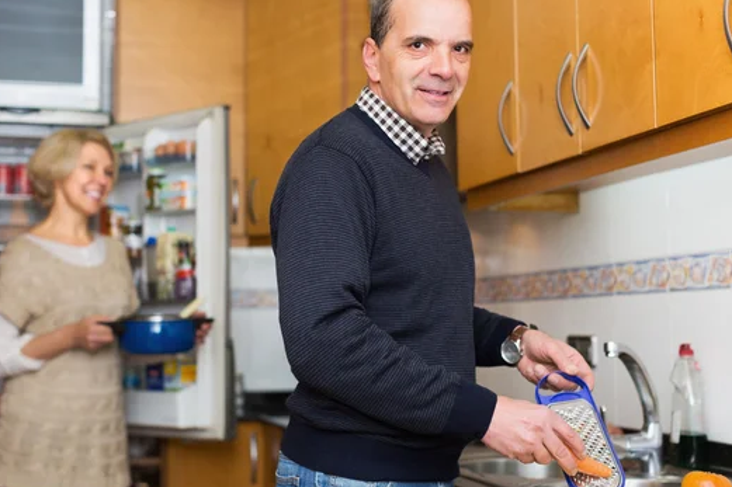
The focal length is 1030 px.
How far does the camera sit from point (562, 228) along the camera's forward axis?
264 centimetres

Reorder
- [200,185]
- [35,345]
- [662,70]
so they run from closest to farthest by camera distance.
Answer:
1. [662,70]
2. [35,345]
3. [200,185]

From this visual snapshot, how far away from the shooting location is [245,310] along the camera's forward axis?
12.4 ft

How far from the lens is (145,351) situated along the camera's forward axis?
2.76 m

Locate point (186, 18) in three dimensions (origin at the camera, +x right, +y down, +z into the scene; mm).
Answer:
(-680, -850, 3881)

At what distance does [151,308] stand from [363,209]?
2.27 m

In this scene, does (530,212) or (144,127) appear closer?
(530,212)

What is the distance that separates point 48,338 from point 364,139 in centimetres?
143

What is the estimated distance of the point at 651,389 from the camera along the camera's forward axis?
205 centimetres

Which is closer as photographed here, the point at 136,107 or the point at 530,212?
the point at 530,212

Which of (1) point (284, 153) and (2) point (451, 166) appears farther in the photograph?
(1) point (284, 153)

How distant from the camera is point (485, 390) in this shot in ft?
4.12

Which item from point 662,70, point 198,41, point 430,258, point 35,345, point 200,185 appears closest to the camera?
point 430,258

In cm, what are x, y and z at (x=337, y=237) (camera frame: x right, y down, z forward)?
(-3, -1, 127)

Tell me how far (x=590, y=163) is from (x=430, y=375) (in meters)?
0.93

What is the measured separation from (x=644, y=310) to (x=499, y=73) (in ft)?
2.07

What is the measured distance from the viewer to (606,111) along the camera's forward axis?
188 cm

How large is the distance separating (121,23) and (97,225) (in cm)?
76

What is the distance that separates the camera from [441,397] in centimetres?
123

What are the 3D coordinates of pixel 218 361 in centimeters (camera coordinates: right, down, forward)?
(-47, 37, 325)

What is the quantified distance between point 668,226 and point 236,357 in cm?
197

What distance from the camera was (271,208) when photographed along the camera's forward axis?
4.75 ft

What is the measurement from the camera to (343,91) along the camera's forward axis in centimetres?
353
